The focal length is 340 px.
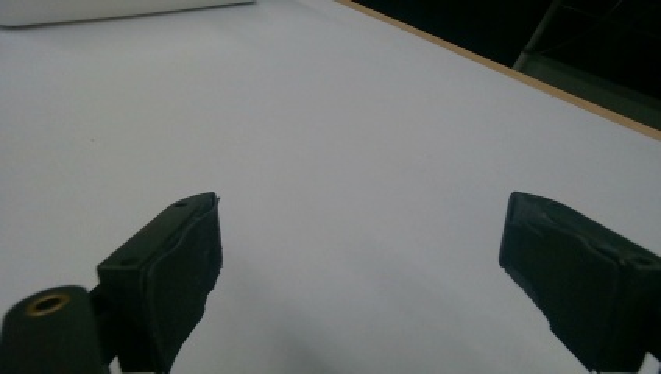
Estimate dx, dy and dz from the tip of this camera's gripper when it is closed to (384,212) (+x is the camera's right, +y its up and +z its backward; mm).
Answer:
(23, -9, -85)

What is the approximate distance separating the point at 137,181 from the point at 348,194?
4.59 inches

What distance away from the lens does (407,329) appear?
0.15 meters

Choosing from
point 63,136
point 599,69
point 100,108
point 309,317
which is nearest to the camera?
point 309,317

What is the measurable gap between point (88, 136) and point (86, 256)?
0.09m

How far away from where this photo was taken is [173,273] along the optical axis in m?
0.07

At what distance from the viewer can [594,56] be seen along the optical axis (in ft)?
4.93

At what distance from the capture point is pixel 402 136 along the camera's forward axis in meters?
0.26

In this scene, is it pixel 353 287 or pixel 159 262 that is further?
pixel 353 287

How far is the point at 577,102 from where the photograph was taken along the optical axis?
43.6 cm

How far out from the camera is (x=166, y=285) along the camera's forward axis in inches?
2.57

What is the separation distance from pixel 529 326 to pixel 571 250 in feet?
0.37

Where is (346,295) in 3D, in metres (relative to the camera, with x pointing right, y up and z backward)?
(0.008, -0.050, -0.155)

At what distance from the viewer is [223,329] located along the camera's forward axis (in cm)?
13.5

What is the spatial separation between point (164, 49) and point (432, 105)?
0.791 ft

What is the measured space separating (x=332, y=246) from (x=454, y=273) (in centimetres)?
6.4

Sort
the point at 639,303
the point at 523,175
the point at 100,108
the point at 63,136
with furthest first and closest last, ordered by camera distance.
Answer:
the point at 523,175, the point at 100,108, the point at 63,136, the point at 639,303

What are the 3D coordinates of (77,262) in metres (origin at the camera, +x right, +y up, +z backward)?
(-0.108, -0.032, -0.144)

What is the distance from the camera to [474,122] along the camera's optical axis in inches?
11.70

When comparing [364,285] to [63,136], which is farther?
[63,136]

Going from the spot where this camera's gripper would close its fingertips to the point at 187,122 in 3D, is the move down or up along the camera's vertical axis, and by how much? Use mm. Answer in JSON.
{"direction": "up", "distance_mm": 50}

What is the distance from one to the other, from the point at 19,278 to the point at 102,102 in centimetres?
13.3

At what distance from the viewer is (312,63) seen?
1.066 feet

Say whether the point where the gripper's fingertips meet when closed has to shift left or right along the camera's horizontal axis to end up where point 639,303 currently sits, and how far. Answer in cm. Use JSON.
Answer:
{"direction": "right", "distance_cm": 4.6}

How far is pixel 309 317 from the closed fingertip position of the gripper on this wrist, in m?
0.06

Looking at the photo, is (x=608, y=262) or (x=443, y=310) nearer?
(x=608, y=262)

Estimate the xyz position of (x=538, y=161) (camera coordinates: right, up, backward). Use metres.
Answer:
(0.167, 0.020, -0.269)
